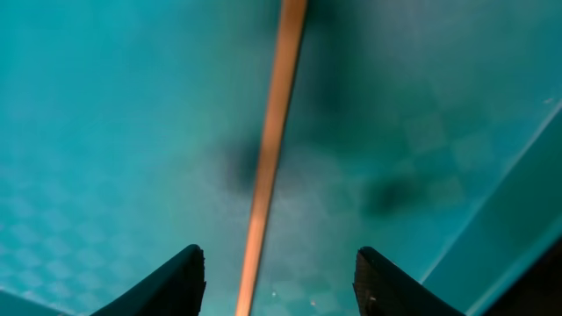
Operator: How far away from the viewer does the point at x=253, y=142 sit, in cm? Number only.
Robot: 10.6
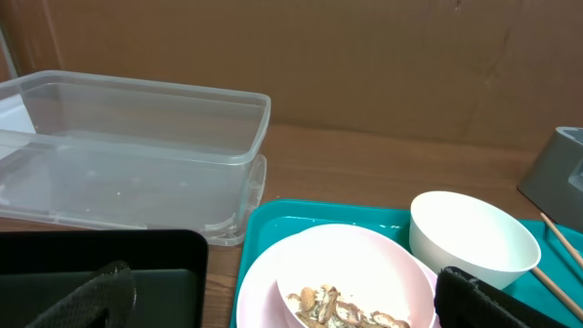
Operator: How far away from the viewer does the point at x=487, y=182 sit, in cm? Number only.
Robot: 51.0
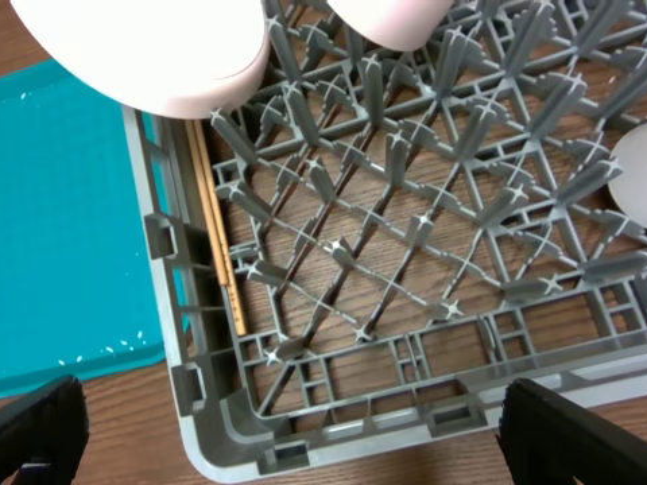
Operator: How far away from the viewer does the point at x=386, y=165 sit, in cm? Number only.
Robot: 32.2
